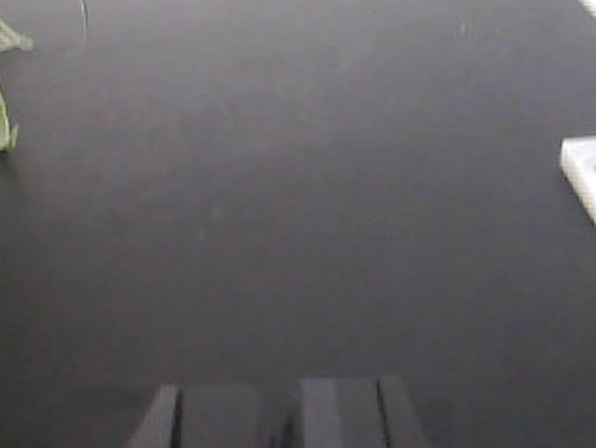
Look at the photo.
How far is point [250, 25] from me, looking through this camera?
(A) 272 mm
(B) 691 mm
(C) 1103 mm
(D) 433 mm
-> (B) 691 mm
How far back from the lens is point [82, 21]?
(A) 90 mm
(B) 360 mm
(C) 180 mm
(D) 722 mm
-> (D) 722 mm
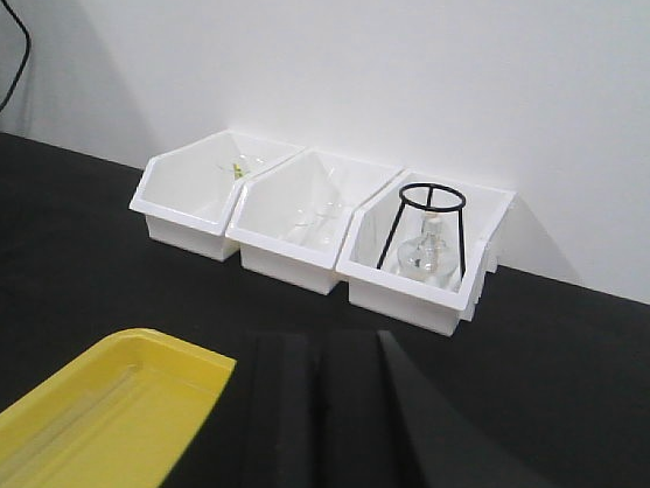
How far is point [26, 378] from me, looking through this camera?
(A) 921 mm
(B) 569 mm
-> (B) 569 mm
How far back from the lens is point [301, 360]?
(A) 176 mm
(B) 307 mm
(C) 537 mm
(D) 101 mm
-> (D) 101 mm
